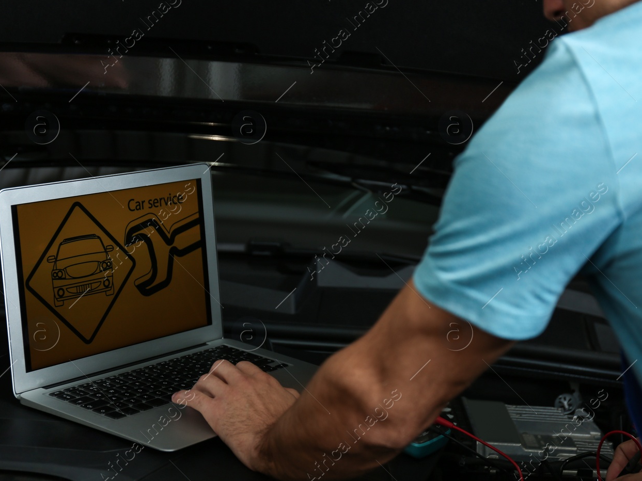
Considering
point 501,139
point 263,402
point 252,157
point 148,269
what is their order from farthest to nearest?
point 252,157 → point 148,269 → point 263,402 → point 501,139

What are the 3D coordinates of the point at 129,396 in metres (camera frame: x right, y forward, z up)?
(-0.29, 1.03, -0.24)

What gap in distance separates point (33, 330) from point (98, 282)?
125mm

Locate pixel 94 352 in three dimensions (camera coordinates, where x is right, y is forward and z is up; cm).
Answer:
(-37, 111, -18)

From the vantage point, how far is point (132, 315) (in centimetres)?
116

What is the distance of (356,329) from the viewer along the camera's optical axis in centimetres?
132

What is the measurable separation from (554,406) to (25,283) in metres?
0.96

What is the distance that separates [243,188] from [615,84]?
1.17m

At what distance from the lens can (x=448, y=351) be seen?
559mm

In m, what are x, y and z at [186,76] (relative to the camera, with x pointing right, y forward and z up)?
(-0.25, 1.23, 0.30)

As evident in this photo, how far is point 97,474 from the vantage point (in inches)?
32.7

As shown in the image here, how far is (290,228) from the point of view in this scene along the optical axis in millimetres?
1582

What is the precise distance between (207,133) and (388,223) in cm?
46

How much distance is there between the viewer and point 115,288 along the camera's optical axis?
1135mm

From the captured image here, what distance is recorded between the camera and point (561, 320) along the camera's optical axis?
1.43 m

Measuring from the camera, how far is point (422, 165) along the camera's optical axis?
1.47 metres

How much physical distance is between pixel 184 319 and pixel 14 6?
0.80 meters

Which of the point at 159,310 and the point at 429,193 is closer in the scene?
the point at 159,310

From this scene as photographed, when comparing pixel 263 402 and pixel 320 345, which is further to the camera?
pixel 320 345

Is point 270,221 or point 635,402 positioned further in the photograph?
point 270,221

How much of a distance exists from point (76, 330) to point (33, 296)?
89mm

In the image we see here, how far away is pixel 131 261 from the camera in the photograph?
3.79 ft

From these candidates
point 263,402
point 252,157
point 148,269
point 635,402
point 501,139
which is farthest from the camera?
point 252,157
